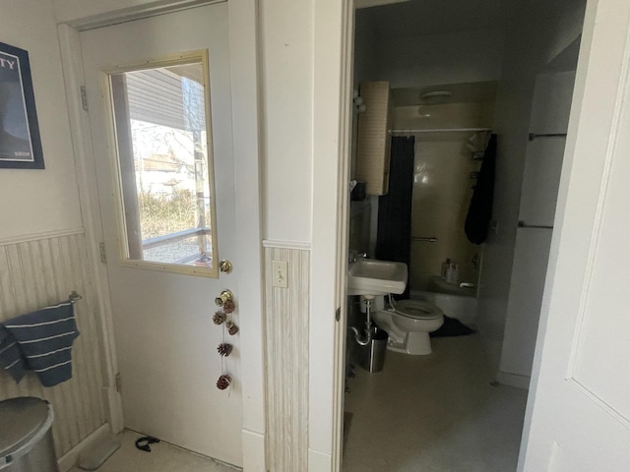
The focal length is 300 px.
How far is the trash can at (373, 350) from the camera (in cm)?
226.2
